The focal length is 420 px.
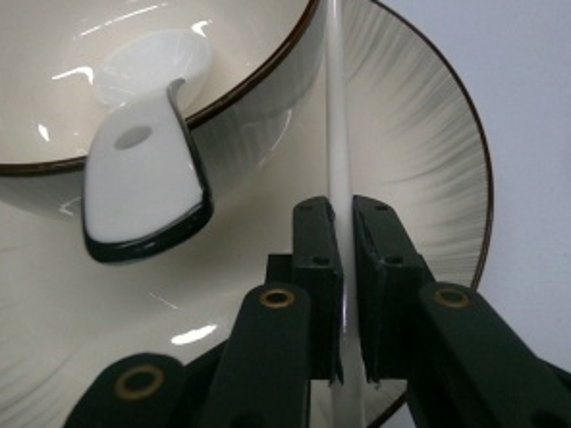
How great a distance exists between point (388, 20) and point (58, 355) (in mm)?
153

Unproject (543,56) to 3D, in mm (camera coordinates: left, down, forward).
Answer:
(-107, -65, 168)

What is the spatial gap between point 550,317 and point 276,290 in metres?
0.099

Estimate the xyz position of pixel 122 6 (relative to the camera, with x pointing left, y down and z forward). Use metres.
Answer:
(0.057, -0.072, 0.145)

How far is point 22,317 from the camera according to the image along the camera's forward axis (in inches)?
5.23

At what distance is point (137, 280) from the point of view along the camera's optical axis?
137mm

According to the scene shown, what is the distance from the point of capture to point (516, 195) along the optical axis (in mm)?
143

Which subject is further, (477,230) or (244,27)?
(244,27)

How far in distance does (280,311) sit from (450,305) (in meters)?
0.028

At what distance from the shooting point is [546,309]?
0.413 feet

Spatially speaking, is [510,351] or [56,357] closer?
[510,351]

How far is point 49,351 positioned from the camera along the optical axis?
127 millimetres

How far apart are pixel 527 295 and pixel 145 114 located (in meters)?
0.122

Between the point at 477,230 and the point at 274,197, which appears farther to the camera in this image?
the point at 274,197

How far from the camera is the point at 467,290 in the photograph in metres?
0.071

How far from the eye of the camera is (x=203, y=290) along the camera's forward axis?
0.134m

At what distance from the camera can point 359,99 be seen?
154mm
